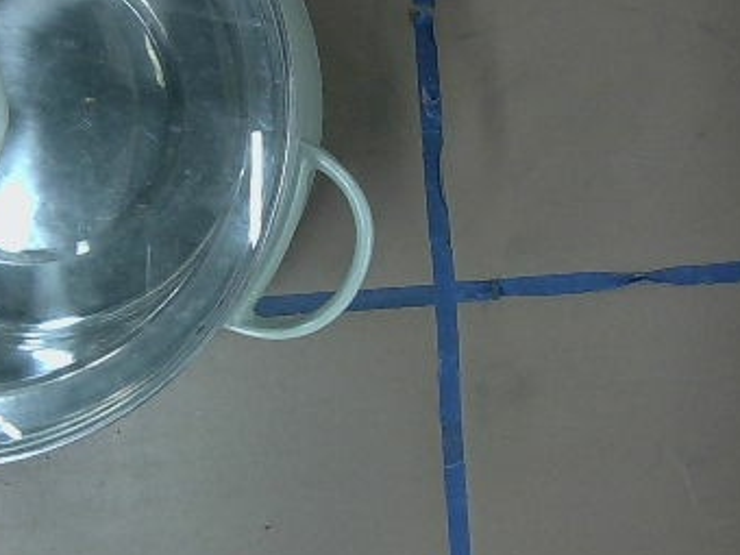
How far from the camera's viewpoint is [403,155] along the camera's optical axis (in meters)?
0.469

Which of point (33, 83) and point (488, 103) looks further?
point (488, 103)

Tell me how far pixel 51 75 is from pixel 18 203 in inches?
1.76

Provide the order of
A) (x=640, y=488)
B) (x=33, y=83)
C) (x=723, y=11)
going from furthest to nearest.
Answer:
1. (x=640, y=488)
2. (x=723, y=11)
3. (x=33, y=83)

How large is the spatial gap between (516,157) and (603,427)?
0.136 metres

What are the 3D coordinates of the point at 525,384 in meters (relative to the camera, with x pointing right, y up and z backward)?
(0.074, -0.051, -0.486)

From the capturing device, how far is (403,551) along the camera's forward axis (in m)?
0.499

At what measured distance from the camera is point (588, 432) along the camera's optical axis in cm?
49.0

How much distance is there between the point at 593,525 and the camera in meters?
0.497

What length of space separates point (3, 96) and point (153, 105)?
5.7cm

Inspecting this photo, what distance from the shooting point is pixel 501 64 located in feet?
1.519

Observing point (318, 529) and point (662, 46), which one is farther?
point (318, 529)

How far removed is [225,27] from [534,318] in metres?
0.217

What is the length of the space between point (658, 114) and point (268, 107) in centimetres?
21.1

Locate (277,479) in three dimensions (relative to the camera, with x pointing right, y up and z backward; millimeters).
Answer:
(-45, -98, -493)

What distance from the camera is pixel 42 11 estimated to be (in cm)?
34.1

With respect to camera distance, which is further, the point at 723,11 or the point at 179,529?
the point at 179,529

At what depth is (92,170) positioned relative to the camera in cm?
34.6

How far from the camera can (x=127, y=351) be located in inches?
13.74

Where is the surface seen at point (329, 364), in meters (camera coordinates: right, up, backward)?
(-0.019, -0.041, -0.485)

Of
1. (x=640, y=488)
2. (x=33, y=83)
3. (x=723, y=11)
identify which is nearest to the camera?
(x=33, y=83)

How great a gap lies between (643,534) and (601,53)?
23.1cm

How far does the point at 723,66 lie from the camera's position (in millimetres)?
463
